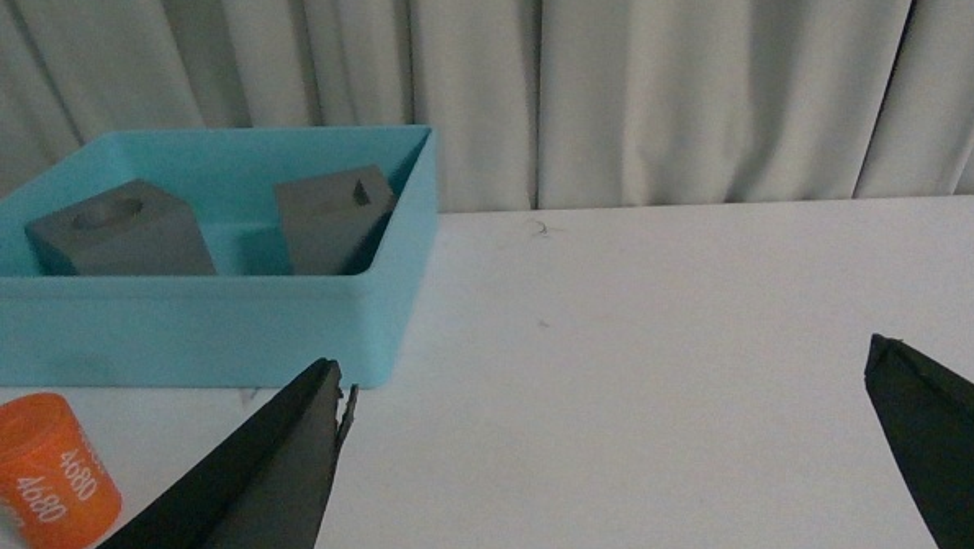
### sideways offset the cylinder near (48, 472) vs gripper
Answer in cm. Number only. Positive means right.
-24.9

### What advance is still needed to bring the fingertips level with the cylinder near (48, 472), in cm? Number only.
14.1

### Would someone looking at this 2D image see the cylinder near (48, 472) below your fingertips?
yes

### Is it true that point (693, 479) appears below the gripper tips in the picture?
yes

